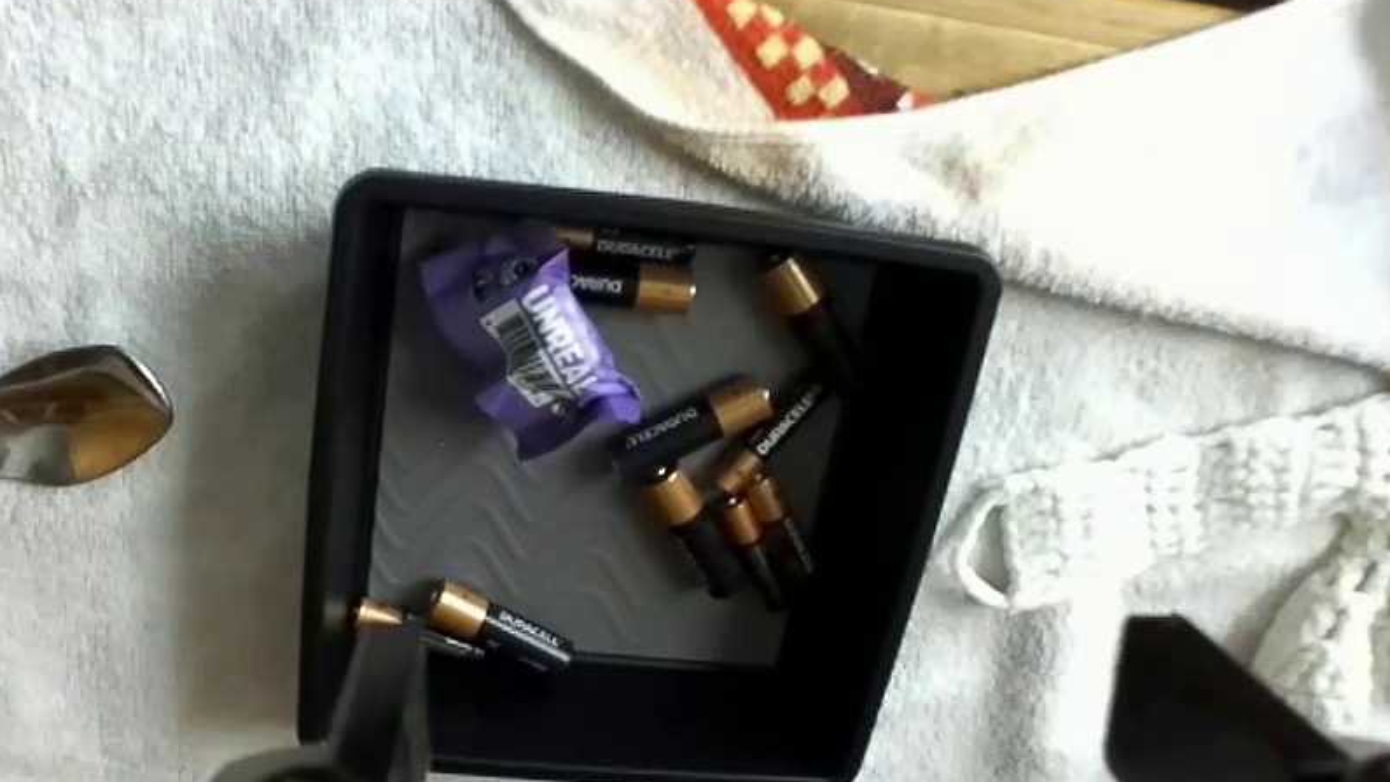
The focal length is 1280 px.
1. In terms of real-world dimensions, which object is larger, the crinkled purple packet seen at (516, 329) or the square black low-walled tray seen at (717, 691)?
The square black low-walled tray
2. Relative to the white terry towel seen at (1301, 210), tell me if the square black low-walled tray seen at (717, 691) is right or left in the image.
Left
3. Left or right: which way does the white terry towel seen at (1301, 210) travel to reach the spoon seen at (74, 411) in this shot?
Left
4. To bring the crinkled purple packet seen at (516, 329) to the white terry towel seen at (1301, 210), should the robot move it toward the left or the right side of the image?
Right
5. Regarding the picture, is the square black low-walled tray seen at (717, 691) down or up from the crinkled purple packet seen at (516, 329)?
Down
